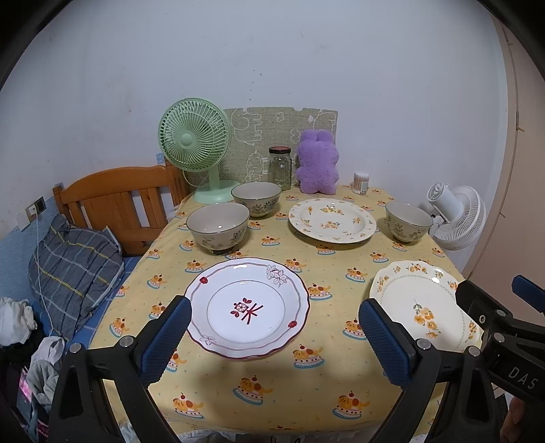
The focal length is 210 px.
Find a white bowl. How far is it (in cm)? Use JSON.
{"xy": [265, 191], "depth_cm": 55.4}
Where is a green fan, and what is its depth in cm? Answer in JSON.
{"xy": [193, 128], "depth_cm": 44.3}
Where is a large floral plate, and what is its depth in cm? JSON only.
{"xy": [250, 305], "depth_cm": 29.8}
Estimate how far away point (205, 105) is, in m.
0.425
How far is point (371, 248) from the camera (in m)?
0.416
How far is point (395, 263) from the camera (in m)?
0.322
